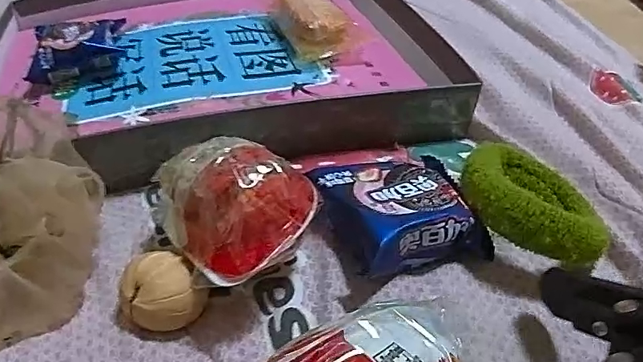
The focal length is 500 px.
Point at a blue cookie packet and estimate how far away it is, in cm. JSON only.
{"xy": [399, 215], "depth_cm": 18.6}
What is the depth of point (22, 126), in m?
0.188
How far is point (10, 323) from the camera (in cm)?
16.8
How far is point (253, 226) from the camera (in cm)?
16.5
